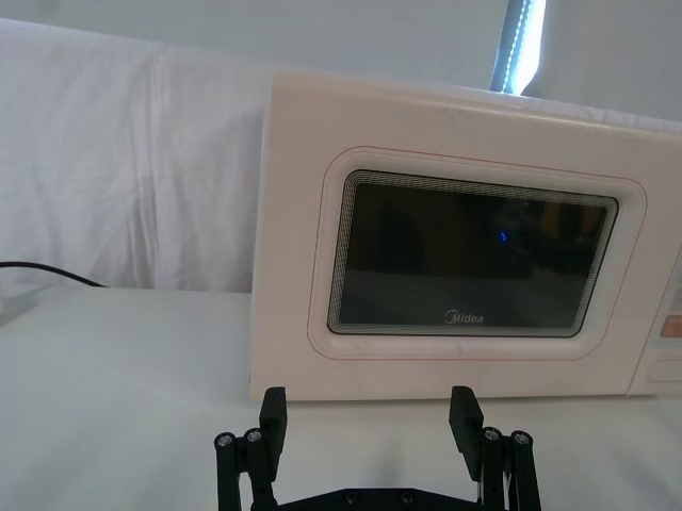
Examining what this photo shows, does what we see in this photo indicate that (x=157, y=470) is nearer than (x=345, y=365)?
Yes

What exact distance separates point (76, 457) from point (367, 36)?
2.559ft

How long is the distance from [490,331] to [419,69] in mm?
630

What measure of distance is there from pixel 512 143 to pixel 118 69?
48.2cm

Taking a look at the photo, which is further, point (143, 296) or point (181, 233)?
point (181, 233)

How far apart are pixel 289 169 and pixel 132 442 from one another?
0.216 m

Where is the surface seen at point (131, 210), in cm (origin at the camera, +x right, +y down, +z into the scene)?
(-28.8, -6.0, 57.0)

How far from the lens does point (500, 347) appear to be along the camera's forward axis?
356 millimetres

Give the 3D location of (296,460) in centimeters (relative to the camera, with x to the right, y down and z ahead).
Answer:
(-3.3, 14.2, 29.0)

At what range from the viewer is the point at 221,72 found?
54.3cm

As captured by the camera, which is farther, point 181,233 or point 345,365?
point 181,233

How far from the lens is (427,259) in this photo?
0.317 metres

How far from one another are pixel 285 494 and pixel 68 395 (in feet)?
0.637

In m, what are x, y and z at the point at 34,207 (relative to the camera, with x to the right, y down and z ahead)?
(-0.403, -0.062, 0.544)

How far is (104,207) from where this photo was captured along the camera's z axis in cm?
56.1

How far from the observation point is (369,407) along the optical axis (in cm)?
35.6

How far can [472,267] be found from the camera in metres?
0.329

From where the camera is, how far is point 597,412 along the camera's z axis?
15.10 inches

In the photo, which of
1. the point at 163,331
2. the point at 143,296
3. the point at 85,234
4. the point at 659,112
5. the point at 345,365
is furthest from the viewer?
the point at 659,112

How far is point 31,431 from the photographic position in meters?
0.288

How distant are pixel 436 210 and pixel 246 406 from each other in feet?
0.704

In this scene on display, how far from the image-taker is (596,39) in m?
0.836

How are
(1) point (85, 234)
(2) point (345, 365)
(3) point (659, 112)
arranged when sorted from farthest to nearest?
1. (3) point (659, 112)
2. (1) point (85, 234)
3. (2) point (345, 365)
